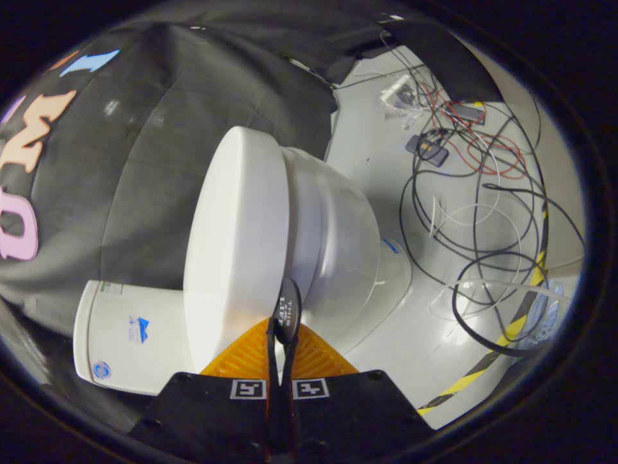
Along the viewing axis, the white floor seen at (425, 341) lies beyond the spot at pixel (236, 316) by 0.235 metres.
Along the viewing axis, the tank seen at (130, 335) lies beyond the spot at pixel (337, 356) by 0.184 metres.
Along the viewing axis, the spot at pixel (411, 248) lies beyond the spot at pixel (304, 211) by 0.316 metres.
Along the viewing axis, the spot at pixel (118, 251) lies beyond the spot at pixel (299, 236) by 0.328 metres.
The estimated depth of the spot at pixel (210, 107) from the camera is 0.557 metres.
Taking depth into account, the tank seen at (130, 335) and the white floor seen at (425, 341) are 0.659 metres apart.
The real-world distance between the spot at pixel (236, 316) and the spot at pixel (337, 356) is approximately 0.073 metres.
